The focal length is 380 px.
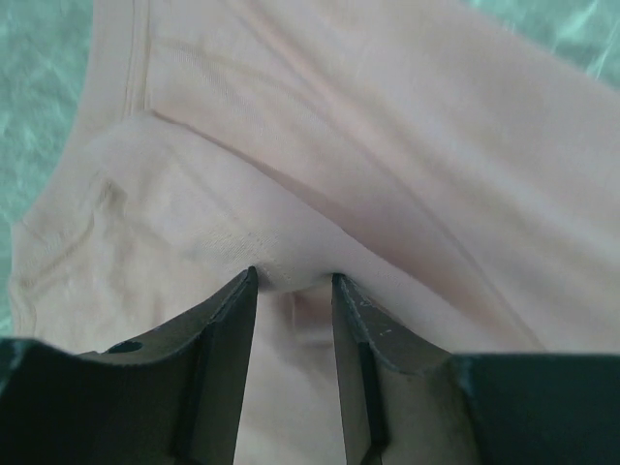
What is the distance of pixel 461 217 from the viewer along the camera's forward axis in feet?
0.565

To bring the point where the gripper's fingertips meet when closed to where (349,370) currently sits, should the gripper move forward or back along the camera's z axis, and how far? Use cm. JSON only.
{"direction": "back", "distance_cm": 6.3}

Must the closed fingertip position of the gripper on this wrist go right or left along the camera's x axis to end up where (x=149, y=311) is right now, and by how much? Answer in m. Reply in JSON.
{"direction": "left", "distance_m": 0.071}

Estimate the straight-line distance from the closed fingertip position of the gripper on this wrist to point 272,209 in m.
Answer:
0.036

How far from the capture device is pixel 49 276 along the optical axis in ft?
0.610

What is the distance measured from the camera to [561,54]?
0.162 m

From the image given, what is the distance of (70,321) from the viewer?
0.188 m

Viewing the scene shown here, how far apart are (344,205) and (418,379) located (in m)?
0.134

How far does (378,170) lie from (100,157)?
126 millimetres

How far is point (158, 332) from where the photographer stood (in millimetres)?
86

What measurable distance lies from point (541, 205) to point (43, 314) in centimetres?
24.6

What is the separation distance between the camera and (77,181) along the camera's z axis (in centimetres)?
17.8

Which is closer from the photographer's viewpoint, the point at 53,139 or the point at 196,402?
the point at 196,402

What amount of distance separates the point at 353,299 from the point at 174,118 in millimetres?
119

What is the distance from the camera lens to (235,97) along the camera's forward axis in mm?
167

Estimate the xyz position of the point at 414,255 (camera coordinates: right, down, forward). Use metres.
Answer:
(0.049, 0.009, 0.176)

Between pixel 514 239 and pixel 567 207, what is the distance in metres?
0.027

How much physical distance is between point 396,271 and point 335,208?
0.129 ft

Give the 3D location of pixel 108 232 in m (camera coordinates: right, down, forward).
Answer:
(-0.096, -0.001, 0.180)

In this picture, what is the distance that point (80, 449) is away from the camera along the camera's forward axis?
0.140ft

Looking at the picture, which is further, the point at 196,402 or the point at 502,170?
the point at 502,170

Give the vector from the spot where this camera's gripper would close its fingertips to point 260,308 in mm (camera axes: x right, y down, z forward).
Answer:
(-17, 18, 33)

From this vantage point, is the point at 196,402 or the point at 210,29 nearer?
the point at 196,402

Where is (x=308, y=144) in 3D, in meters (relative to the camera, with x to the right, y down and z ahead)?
(0.000, -0.040, 0.170)

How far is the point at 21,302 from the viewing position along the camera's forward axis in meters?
0.189
